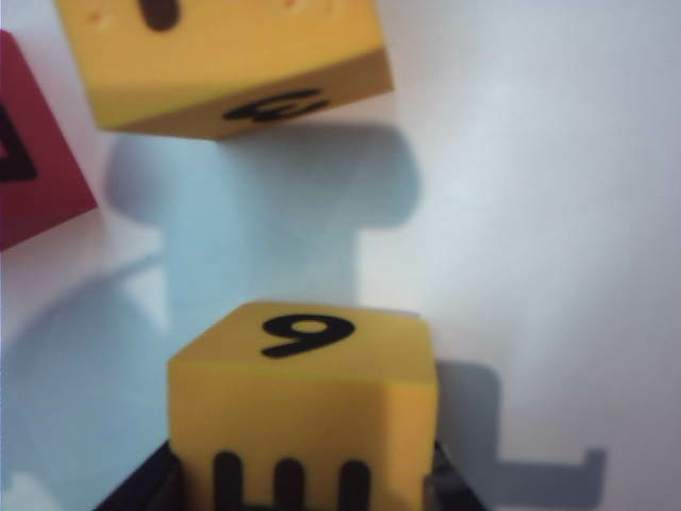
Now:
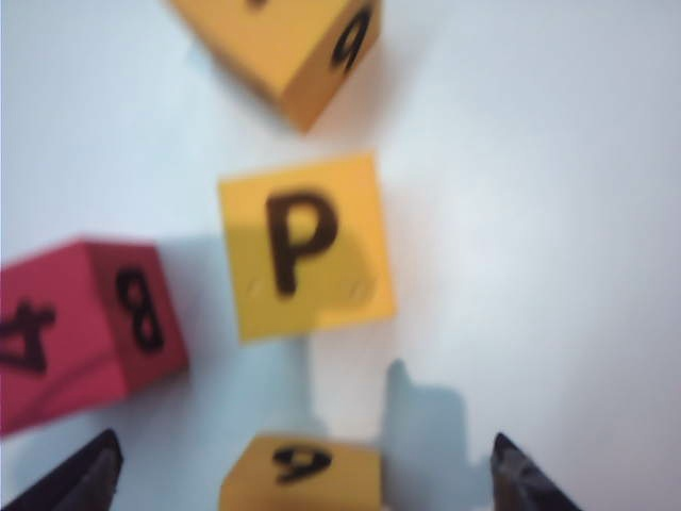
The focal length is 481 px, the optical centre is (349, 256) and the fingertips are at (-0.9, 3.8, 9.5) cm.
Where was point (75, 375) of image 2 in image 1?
out of view
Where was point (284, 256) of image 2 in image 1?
out of view
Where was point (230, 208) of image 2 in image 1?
out of view
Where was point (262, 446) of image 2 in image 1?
[250, 312]
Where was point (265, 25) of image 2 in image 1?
out of view
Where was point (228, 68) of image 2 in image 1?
out of view
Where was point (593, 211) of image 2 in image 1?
out of view
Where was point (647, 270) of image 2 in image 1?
out of view
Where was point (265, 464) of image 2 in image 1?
[252, 333]
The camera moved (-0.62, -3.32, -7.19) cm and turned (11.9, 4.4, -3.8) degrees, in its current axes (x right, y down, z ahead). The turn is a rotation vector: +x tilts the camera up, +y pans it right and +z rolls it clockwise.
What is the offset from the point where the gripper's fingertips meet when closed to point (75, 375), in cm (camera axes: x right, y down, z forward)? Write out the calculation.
Match in image 1: out of view, so can't triangulate
Estimated depth ≈ 15.3 cm
Right of the camera = (x - centre x) * depth / focal length = (75 - 349) * 15.3 / 481 = -8.7 cm
Down from the camera = (y - centre y) * depth / focal length = (375 - 256) * 15.3 / 481 = 3.8 cm
Offset = (right, down, depth) - fingertips = (-8.7, 3.8, 15.3) - (-0.9, 3.8, 9.5) = (-7.8, 0.0, 5.8) cm
Would closing now pinch that exact spot? no
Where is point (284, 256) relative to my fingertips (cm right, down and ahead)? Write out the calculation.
Match in image 1: out of view, so can't triangulate
Estimated depth ≈ 14.9 cm
Right of the camera = (x - centre x) * depth / focal length = (284 - 349) * 14.9 / 481 = -2.0 cm
Down from the camera = (y - centre y) * depth / focal length = (256 - 256) * 14.9 / 481 = 0.0 cm
Offset = (right, down, depth) - fingertips = (-2.0, 0.0, 14.9) - (-0.9, 3.8, 9.5) = (-1.1, -3.8, 5.4) cm
Would closing now pinch that exact spot? no
